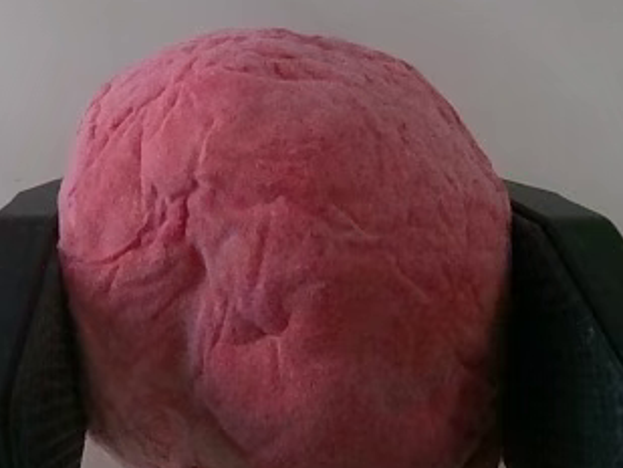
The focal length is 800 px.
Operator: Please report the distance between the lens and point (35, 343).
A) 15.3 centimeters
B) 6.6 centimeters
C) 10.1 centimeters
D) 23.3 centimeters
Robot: B)
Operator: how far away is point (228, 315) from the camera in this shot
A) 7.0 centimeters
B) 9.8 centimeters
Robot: A)
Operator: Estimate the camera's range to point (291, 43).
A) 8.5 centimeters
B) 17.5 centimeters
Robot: A)
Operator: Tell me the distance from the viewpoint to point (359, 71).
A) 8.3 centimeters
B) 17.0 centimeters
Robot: A)
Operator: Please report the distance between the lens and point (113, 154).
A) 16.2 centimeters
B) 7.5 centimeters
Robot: B)
